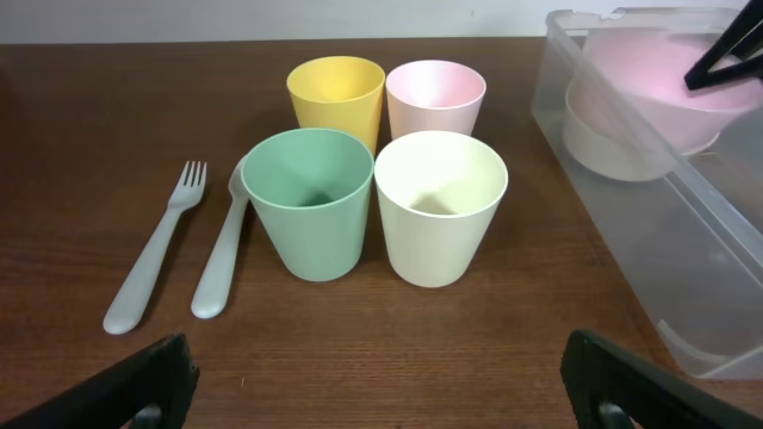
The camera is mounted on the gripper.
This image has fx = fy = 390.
| TCP lateral offset to the container located at [676, 216] (mm) | right 160 |
| TCP lateral offset to the teal cup located at [308, 167] (mm) | left 52 |
| TCP lateral offset to the fork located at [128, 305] (mm) | left 166 |
| TCP lateral offset to the pink cup located at [435, 88] (mm) | right 45 |
